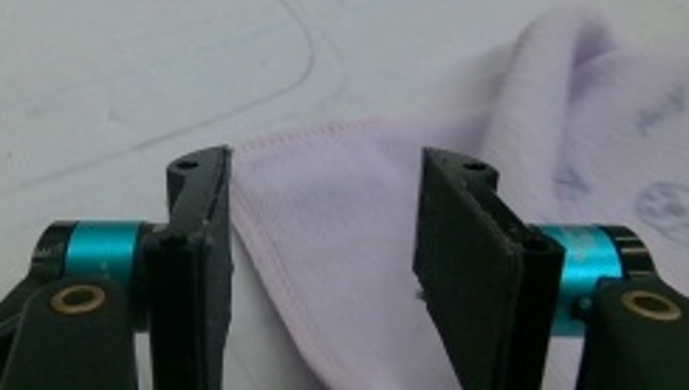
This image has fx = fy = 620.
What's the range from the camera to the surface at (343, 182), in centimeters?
about 17.4 centimeters
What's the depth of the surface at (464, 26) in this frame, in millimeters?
about 242 millimeters
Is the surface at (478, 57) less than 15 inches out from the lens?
yes
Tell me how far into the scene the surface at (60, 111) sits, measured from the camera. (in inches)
about 6.0 inches
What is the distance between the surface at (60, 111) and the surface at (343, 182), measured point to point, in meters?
about 0.079 meters
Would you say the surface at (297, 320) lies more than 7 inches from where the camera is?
no
